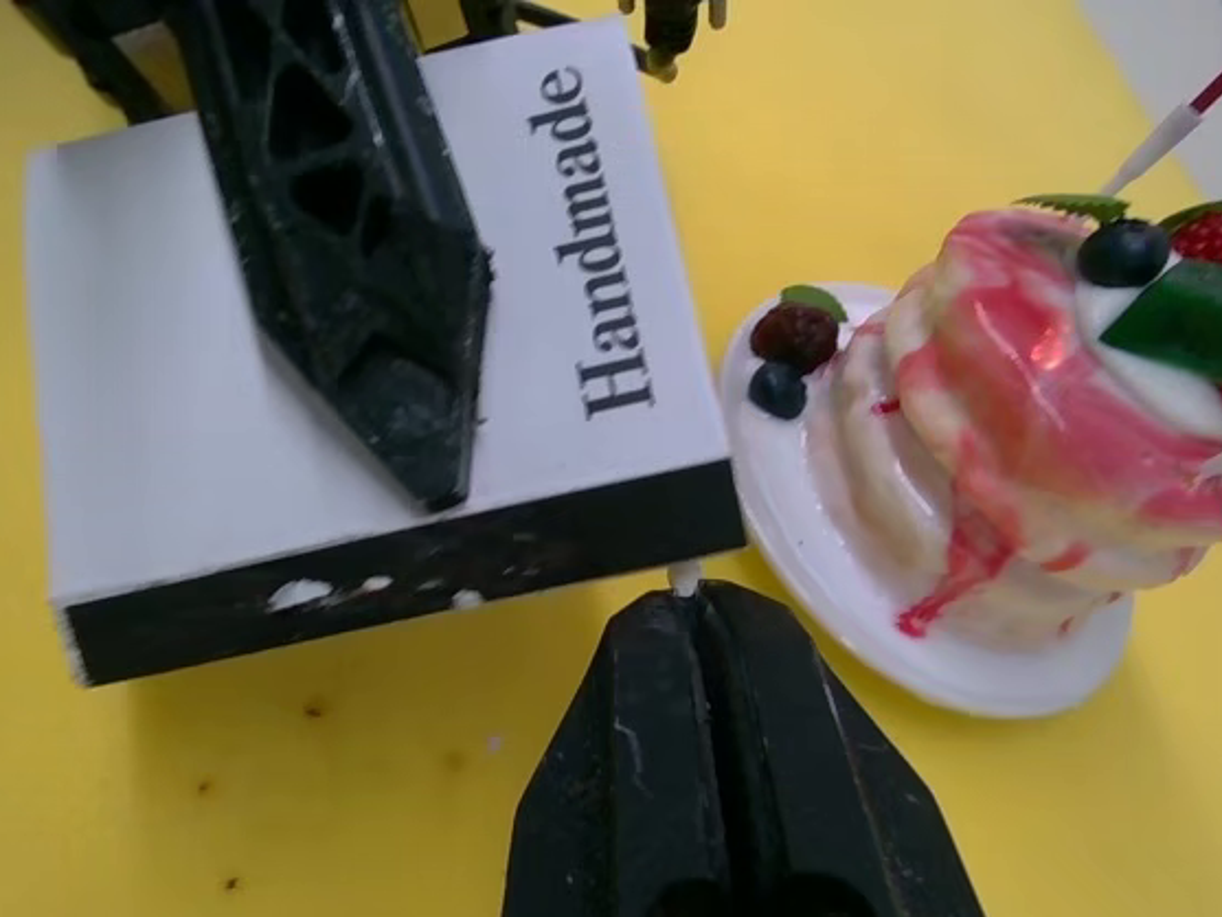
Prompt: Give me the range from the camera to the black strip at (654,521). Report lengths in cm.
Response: Approximately 10.1 centimeters.

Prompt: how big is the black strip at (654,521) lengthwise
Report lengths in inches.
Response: Probably 3.1 inches.

